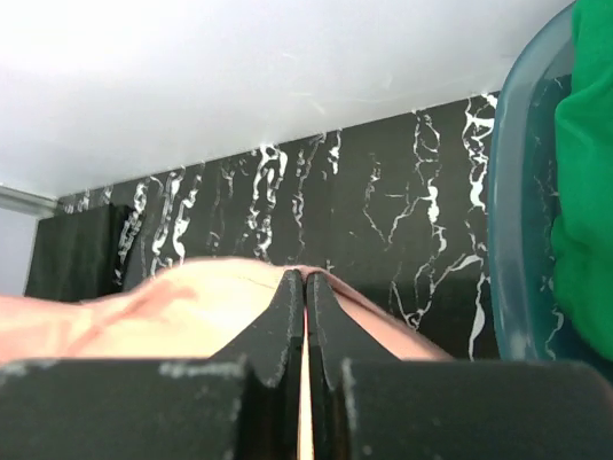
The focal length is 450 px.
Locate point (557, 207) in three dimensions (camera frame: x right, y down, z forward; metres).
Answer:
(0.134, -0.012, 0.237)

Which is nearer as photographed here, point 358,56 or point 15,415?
point 15,415

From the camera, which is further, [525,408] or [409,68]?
[409,68]

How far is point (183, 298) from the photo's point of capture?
363mm

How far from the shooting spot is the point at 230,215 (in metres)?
0.481

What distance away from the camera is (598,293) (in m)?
0.216

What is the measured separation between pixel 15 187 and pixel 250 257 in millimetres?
522

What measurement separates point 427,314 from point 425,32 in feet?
0.625

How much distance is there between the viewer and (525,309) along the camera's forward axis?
215 millimetres

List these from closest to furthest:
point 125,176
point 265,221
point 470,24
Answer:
point 470,24
point 265,221
point 125,176

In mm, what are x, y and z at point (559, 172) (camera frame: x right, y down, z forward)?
(128, -29, 224)

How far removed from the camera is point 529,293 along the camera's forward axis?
0.731 feet

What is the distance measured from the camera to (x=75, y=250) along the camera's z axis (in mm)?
648

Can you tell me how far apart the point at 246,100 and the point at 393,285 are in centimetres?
19.9

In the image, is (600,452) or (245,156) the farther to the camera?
(245,156)

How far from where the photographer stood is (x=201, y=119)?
0.433 meters

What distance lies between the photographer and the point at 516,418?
3.1cm

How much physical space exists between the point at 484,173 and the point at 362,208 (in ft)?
0.334

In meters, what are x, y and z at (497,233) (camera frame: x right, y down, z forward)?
(0.097, 0.002, 0.227)

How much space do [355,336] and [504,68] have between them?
28.4 cm

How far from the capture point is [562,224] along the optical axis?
9.06 inches

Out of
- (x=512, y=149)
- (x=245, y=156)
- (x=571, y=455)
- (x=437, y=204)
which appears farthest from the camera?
(x=245, y=156)

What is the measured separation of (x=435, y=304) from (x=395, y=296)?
32mm
